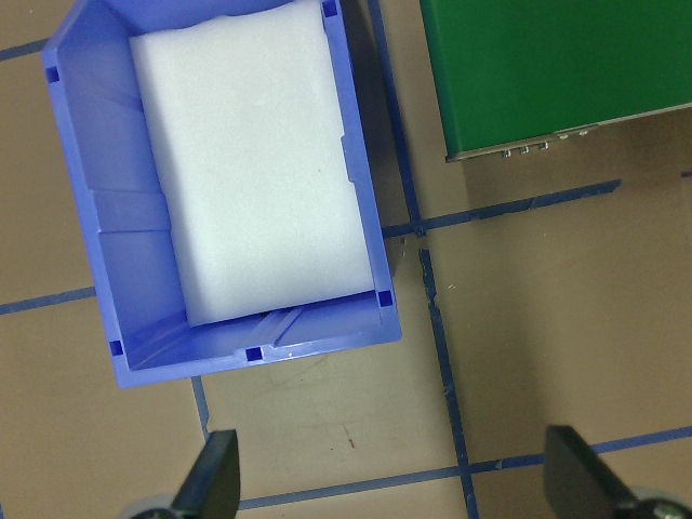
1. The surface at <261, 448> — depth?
49.1 cm.
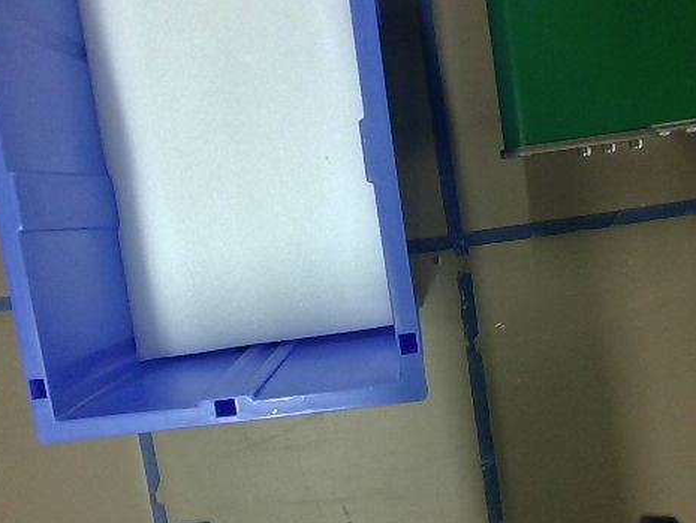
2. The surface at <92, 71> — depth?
43.9 cm.
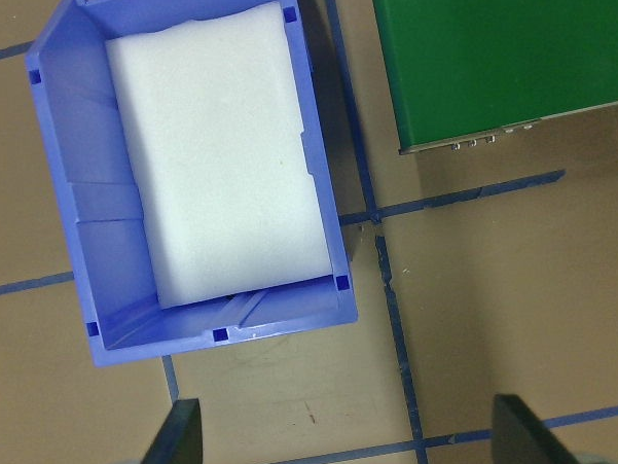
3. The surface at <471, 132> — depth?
38.3 cm.
